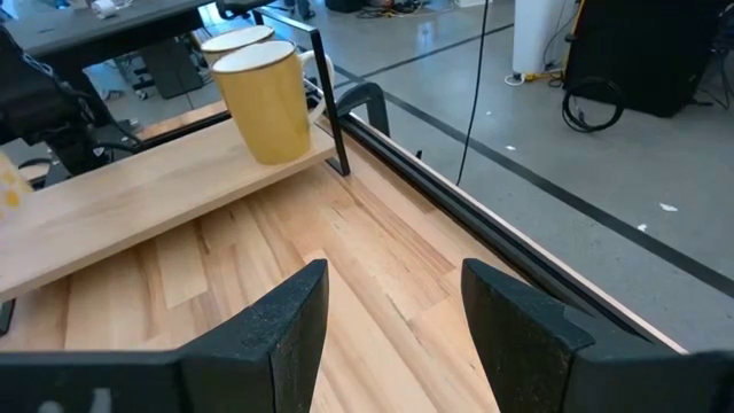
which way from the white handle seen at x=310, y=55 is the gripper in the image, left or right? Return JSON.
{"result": "right"}
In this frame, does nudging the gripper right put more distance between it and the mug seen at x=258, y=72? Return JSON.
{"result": true}
